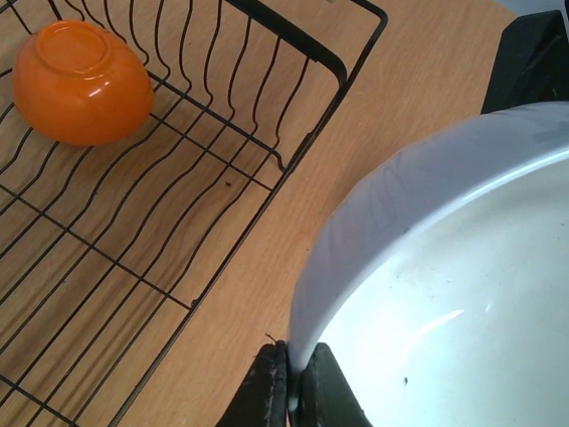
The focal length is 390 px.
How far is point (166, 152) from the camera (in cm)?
39.2
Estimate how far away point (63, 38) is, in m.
0.319
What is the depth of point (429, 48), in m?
0.500
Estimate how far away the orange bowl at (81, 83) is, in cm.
33.5
